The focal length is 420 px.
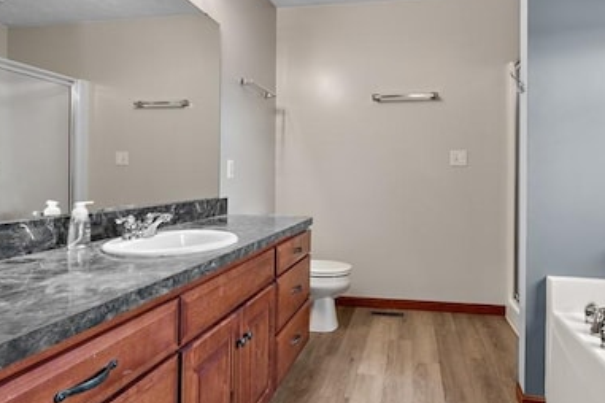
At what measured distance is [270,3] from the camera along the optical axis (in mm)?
3230

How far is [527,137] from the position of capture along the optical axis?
1.78 m

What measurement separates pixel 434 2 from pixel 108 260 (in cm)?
288

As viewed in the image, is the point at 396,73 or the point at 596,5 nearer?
the point at 596,5

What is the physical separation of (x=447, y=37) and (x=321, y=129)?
1.20m

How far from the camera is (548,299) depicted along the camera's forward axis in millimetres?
1740

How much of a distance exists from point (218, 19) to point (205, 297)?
1721 mm

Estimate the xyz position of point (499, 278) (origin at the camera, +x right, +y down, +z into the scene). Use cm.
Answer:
(147, 56, 302)

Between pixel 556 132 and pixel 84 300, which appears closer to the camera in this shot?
pixel 84 300

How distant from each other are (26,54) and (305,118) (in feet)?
7.17

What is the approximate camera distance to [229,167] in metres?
2.57

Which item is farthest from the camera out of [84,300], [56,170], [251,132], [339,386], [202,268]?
[251,132]

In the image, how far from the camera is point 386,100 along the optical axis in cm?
315

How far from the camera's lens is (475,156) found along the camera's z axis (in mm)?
3010

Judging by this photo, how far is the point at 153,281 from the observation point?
3.31 feet

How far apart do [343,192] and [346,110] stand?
0.66 metres

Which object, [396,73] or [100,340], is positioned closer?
[100,340]

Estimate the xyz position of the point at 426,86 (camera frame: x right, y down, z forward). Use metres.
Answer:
(0.96, -0.89, 3.07)

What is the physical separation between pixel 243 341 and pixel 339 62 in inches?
95.0

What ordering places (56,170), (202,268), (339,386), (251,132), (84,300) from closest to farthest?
(84,300) < (202,268) < (56,170) < (339,386) < (251,132)

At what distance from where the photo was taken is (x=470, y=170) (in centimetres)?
303

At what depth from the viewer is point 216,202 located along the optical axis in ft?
7.98

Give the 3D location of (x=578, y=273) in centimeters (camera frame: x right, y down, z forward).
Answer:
(122, 31, 176)
